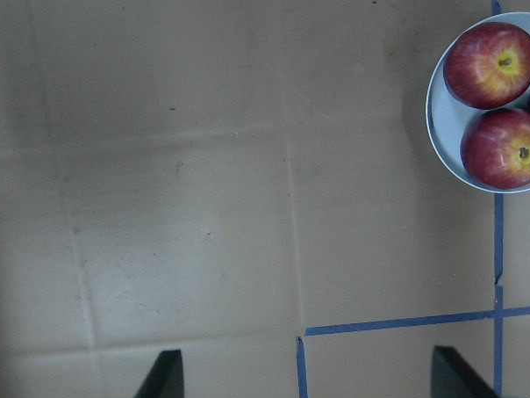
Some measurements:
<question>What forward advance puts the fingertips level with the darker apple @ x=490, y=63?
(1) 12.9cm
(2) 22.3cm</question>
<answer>(2) 22.3cm</answer>
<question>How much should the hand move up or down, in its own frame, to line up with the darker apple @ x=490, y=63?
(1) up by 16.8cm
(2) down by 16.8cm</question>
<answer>(1) up by 16.8cm</answer>
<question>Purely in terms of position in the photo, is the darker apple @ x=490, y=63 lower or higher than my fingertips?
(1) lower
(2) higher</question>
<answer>(2) higher</answer>
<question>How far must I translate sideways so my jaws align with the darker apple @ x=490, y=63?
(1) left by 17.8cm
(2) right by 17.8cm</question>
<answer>(2) right by 17.8cm</answer>
